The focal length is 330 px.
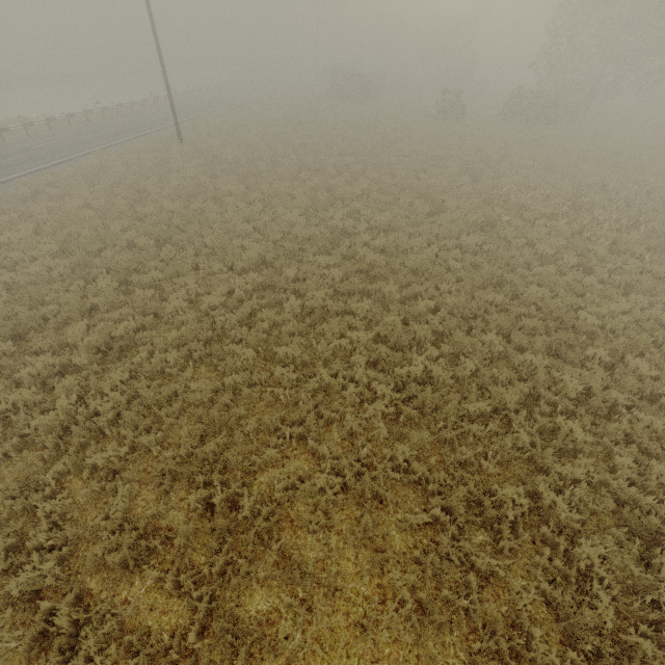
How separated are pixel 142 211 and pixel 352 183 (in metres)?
10.3

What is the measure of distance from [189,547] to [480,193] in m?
18.4

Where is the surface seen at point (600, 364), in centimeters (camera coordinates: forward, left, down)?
(845, -680, 81)

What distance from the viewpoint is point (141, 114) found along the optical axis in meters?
31.6

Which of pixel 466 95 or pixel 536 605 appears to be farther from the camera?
pixel 466 95

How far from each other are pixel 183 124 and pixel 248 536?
3436cm

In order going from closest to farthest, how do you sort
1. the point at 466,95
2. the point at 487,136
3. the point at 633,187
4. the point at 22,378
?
the point at 22,378 → the point at 633,187 → the point at 487,136 → the point at 466,95

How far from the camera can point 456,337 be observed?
27.0ft

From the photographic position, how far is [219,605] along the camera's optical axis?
172 inches

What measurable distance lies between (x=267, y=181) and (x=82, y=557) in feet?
57.3

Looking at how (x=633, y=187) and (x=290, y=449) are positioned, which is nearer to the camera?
(x=290, y=449)

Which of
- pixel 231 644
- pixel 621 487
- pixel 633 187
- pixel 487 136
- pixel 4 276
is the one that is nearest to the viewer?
pixel 231 644

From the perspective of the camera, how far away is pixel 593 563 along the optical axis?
4.88 meters

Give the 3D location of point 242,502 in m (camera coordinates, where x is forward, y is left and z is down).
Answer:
(5.33, 1.44, 2.72)

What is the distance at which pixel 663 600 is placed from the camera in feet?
14.7

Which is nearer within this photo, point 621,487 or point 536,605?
point 536,605

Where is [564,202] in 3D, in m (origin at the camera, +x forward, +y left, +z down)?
(15.51, -10.83, -6.08)

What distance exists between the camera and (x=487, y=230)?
45.5 feet

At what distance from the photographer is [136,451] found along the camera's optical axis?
21.3 ft

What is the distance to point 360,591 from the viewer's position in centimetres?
489

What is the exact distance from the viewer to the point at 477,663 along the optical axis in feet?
13.9
